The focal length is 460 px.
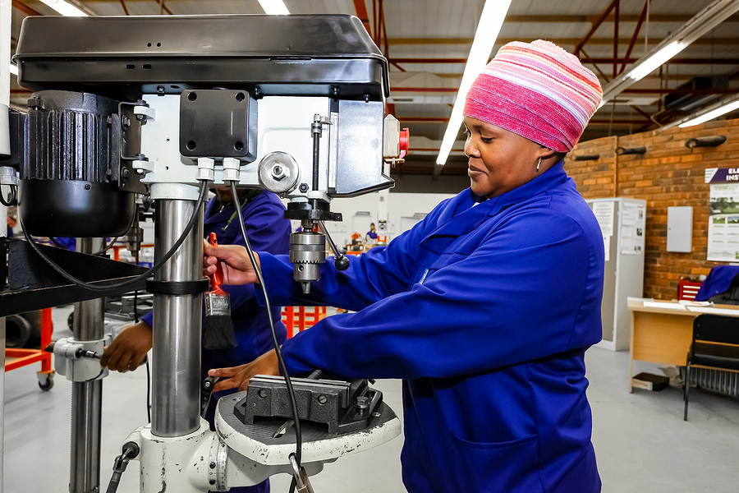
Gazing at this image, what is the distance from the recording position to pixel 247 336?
140 cm

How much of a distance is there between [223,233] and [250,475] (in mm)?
908

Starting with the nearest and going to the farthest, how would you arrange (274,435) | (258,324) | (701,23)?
(274,435), (258,324), (701,23)

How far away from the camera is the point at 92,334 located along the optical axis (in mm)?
1377

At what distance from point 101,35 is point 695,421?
3880 mm

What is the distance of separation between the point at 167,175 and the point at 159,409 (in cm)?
33

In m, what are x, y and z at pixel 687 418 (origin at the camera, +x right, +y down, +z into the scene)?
(2.19, 1.18, 3.13)

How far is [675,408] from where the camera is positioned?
131 inches

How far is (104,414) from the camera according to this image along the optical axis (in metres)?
2.90

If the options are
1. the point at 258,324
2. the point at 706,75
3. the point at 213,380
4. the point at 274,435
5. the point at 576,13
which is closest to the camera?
the point at 274,435

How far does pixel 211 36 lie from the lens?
627 millimetres

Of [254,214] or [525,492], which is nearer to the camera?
[525,492]

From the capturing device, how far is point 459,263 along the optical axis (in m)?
0.73

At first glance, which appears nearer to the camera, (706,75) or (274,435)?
(274,435)

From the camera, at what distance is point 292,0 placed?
4984 millimetres

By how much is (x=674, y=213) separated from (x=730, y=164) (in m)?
0.78

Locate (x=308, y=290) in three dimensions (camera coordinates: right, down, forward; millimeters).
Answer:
(-97, 69, 720)

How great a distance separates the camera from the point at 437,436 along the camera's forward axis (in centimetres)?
85

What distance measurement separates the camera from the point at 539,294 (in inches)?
27.5

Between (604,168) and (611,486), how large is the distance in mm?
5232

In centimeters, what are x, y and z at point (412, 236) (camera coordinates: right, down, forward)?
(11, -3, 114)

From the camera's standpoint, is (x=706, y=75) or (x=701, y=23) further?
(x=706, y=75)

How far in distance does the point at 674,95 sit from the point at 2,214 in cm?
775
